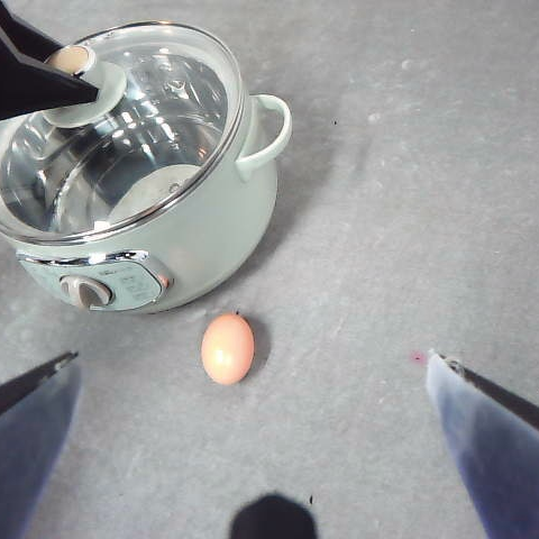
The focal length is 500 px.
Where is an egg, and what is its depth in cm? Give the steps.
Pixel: (227, 347)
Edges: (227, 312), (227, 384)
Size in the image = 384 - 312 = 72 px
Actual size: about 5.8 cm
Distance = focal length * actual size / size in the image = 500 * 5.8 / 72 = 40.3 cm
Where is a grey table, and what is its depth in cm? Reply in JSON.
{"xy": [460, 168], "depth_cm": 47.4}
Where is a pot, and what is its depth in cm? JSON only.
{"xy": [226, 225], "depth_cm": 40.2}
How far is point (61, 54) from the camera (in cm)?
37.4
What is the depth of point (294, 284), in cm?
45.4
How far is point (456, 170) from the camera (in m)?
0.475
